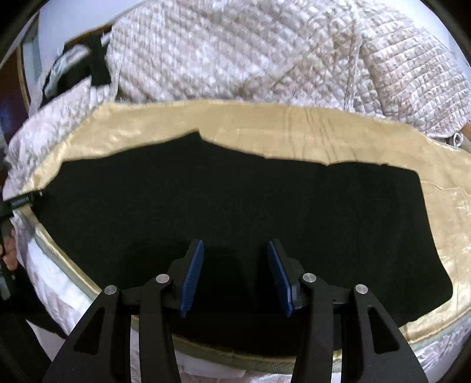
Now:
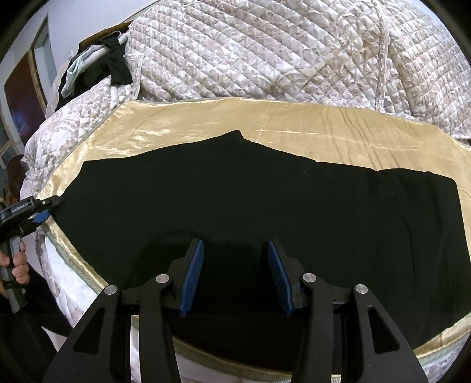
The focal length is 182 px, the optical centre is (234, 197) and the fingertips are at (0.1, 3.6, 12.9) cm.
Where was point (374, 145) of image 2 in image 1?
[334, 141]
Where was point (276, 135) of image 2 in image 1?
[234, 134]
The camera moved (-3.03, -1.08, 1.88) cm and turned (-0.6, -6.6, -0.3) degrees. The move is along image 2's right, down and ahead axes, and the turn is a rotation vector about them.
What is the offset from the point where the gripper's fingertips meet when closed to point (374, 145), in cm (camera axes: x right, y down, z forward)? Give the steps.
Match in image 1: (334, 141)
Lens distortion: too large to triangulate
Estimated depth ≈ 21.5 cm
Right of the camera ≈ 22.3 cm
Down from the camera ≈ -8.3 cm
From the fingertips = (right, down, depth) - fingertips = (22.3, -8.3, 21.5) - (0.1, 3.6, 12.9) = (22.2, -11.9, 8.6) cm
Is that point where the fingertips would close? no
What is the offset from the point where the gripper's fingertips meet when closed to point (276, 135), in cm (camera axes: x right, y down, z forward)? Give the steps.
Match in image 1: (234, 134)
Lens distortion: too large to triangulate
Estimated depth ≈ 25.8 cm
Right of the camera ≈ 6.3 cm
Down from the camera ≈ -9.3 cm
From the fingertips = (right, down, depth) - fingertips = (6.3, -9.3, 25.8) - (0.1, 3.6, 12.9) = (6.2, -12.9, 12.9) cm
Is that point where the fingertips would close? no
